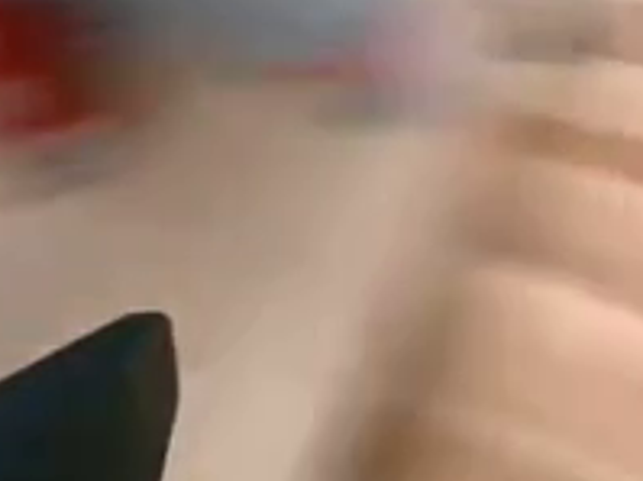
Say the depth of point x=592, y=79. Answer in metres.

0.38 metres

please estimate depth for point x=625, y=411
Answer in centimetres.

33 centimetres

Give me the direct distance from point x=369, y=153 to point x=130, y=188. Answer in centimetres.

10 centimetres

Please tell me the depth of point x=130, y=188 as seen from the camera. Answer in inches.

16 inches

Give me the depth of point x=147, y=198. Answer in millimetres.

399 millimetres

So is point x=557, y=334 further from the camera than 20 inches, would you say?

No

